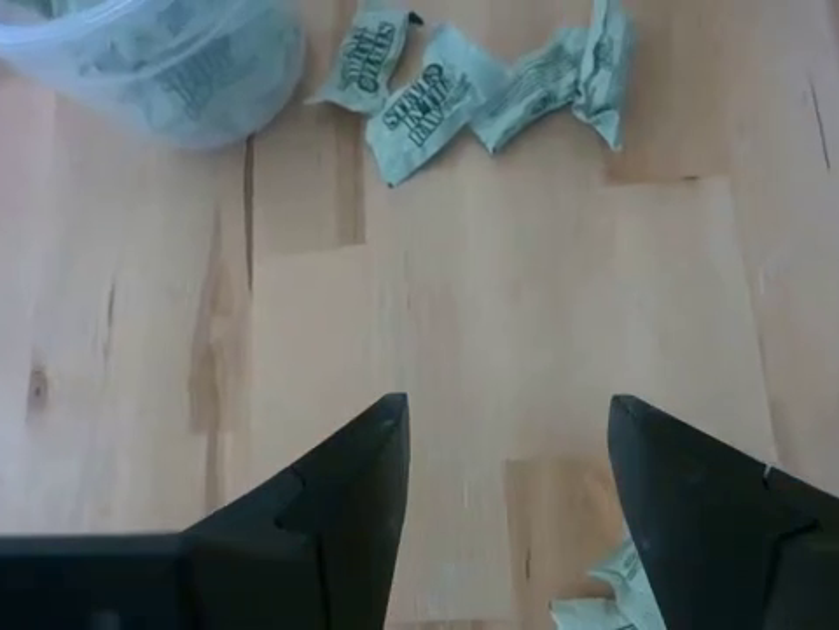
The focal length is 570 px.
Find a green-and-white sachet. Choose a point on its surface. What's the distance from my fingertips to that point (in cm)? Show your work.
Where the fingertips would meet: pixel (511, 423), depth ≈ 11.0 cm
Green-and-white sachet: pixel (542, 86), depth ≈ 20.6 cm
Ahead = object depth - fingertip depth = 20.6 - 11.0 = 9.6 cm
Right of the fingertips ≈ 2.0 cm
Down from the fingertips ≈ -10.5 cm
Total distance = √(ahead² + right² + down²) = √(9.6² + 2.0² + (-10.5)²) = 14.4 cm
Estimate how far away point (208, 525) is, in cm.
6.1
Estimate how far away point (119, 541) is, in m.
0.04
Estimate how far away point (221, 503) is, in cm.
19.4
